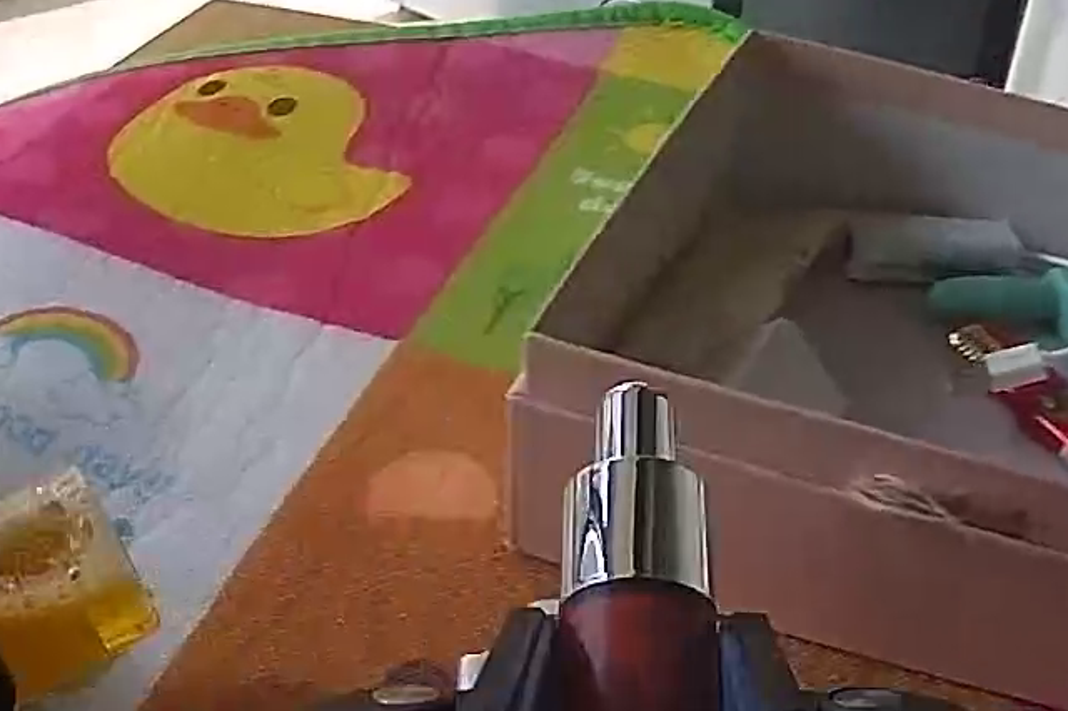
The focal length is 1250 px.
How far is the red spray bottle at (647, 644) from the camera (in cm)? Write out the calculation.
Actual size ≈ 1.6 cm
Edge pixels: (562, 643), (719, 646)
Size in the image = √((719 − 562)² + (646 − 643)²) = 157 px
Depth = focal length × actual size ÷ size in the image = 1250 × 1.6 ÷ 157 = 12.7 cm
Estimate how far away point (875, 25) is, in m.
1.40
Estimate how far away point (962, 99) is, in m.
0.41
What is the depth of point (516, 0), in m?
1.70
